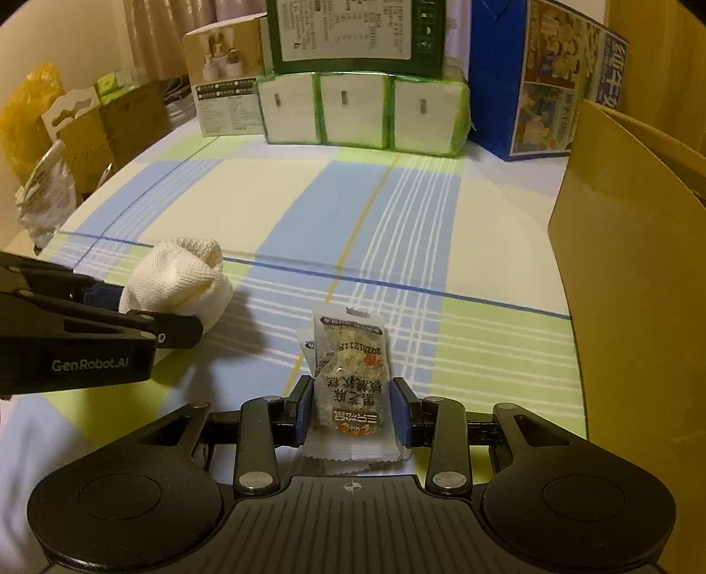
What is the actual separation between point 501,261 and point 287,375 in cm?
17.5

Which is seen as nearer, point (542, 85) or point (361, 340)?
point (361, 340)

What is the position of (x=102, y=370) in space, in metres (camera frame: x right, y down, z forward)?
(-0.080, 0.021, 0.083)

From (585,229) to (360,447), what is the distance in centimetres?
19.5

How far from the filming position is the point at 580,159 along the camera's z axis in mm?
180

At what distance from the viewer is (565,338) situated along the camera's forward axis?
18.6 centimetres

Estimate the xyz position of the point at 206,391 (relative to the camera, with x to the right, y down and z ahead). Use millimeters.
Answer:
(-84, 50, 175)

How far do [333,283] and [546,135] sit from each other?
35.1 centimetres

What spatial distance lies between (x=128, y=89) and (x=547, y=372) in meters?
1.479

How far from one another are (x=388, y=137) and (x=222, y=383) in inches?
12.56

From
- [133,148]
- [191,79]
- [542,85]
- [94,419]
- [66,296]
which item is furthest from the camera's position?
[133,148]

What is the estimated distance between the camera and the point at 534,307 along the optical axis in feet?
0.670

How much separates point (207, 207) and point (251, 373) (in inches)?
7.94

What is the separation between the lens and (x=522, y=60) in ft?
0.812

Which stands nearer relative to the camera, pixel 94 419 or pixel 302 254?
pixel 94 419

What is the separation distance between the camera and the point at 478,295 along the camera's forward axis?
21.3 cm

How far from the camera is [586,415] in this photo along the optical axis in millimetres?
150

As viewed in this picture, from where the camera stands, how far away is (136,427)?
6.15 inches

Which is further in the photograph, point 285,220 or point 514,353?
point 285,220

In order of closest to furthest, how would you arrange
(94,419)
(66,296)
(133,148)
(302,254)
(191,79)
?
(66,296)
(94,419)
(302,254)
(191,79)
(133,148)

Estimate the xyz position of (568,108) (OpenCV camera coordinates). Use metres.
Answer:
(0.286, -0.260, 0.310)

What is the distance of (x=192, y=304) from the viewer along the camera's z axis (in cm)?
15.3

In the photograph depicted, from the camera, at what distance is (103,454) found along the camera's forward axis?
52 millimetres
